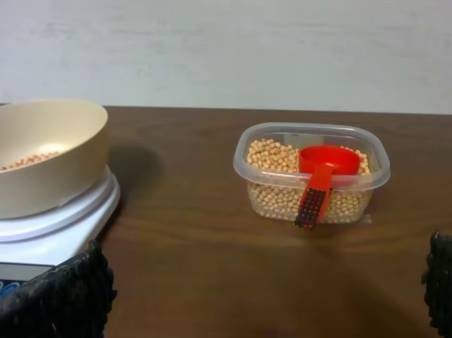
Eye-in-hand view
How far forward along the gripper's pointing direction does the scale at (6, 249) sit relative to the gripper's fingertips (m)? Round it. Roughly 0.15 metres ahead of the tips.
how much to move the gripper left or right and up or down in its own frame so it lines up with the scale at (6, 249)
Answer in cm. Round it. It's 23 centimetres left and 12 centimetres down in the gripper's frame.
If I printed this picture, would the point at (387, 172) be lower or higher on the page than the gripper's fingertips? In the picture, the point at (387, 172) appears higher than the gripper's fingertips.
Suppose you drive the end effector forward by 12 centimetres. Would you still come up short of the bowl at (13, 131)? Yep
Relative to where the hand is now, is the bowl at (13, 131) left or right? I'm going with left.
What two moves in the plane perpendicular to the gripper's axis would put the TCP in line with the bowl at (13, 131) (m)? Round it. The in-plane displacement from the gripper axis to the bowl at (13, 131) amounts to 0.29 metres left and 0.05 metres down.
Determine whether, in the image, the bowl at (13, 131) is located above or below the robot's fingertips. The bowl at (13, 131) appears above the robot's fingertips in the image.
